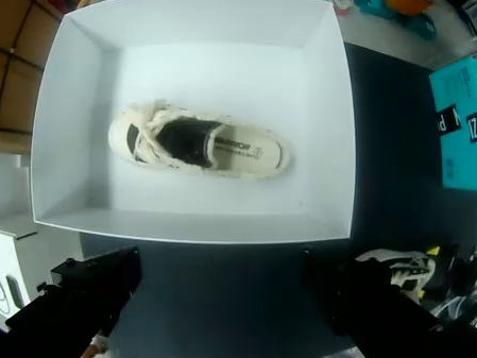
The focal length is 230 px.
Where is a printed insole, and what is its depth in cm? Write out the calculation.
Position in the image: (242, 149)
Edges: (245, 171), (249, 127)
Span in pixels = √((249 − 245)² + (171 − 127)²) = 44 px
True span ≈ 6.3 cm
Distance = focal length × true span / span in pixels = 230 × 6.3 / 44 = 32.9 cm
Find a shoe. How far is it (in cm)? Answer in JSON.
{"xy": [157, 134], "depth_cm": 27.8}
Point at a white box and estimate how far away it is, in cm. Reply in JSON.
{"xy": [252, 54], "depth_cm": 34.2}
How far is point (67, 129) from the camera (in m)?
0.28
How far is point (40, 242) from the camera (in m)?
1.06
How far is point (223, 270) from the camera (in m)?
0.35
